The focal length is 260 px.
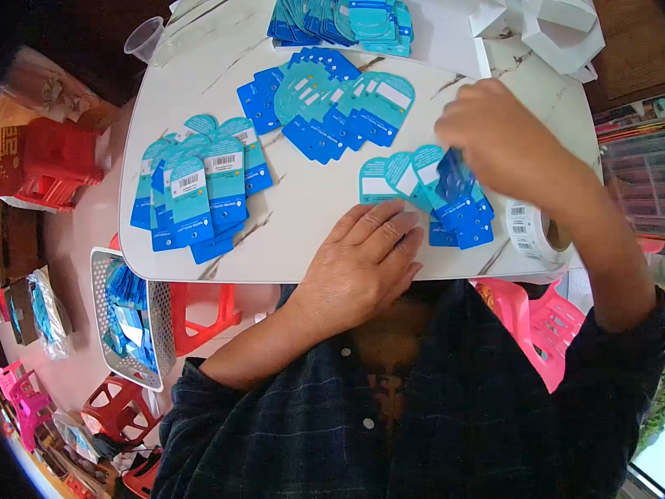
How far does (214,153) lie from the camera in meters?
0.240

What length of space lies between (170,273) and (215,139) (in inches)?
6.32

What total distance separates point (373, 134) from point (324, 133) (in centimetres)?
5.2

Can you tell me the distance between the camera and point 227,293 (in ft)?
2.615

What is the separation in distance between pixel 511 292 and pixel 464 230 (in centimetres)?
39.4

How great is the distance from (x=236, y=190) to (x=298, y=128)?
0.090m

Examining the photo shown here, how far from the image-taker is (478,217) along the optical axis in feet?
0.824

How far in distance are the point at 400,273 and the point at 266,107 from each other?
22.0cm

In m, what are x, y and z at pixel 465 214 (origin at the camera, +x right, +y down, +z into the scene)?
(0.145, -0.039, 0.252)

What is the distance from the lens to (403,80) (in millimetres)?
247

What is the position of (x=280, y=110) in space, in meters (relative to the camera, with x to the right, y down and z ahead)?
(-0.057, -0.144, 0.235)

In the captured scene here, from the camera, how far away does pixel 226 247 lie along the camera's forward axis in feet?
0.822

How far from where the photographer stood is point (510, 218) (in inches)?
10.16

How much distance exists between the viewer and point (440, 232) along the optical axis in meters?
0.258

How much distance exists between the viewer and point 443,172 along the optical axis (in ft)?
0.629

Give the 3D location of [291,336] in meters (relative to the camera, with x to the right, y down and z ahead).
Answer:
(-0.041, 0.084, 0.237)

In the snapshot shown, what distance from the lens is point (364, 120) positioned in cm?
24.7

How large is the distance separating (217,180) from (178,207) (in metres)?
0.052
